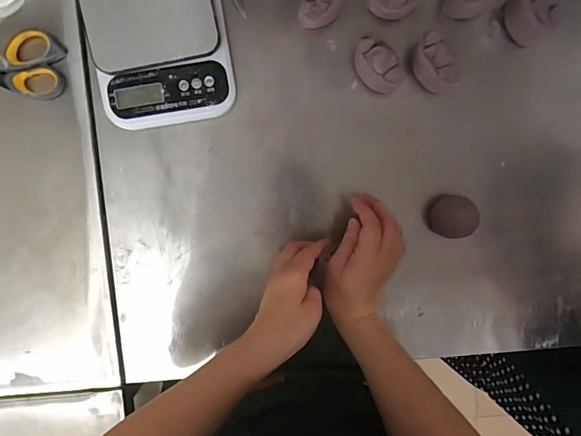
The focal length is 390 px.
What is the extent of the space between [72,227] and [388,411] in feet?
1.336

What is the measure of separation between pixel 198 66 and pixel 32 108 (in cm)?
19.6

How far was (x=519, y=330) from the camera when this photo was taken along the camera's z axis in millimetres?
493

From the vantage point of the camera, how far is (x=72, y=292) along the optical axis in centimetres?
48.3

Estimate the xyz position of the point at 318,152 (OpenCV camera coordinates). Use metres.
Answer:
(0.034, -0.079, 0.471)

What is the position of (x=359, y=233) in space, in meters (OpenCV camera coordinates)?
(0.072, 0.016, 0.407)

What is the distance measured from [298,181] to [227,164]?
8.6 centimetres

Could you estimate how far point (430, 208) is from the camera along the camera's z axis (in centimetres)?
47.4

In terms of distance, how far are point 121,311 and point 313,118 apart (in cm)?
33.2

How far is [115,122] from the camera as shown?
1.462 feet

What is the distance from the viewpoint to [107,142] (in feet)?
1.524

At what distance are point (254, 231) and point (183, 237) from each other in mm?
87

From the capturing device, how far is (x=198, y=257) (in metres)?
0.483

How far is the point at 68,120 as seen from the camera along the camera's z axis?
45.1 centimetres

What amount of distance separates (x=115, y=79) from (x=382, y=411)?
0.452 metres

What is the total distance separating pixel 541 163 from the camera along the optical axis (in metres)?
0.470

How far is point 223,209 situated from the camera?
0.476 m

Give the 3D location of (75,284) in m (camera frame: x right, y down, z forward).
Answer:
(-0.260, 0.080, 0.481)
